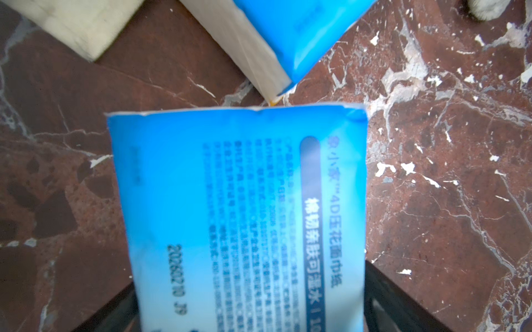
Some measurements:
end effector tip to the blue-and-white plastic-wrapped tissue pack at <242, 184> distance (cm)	6
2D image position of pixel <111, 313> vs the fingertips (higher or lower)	lower
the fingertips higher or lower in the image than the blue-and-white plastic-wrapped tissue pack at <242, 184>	lower
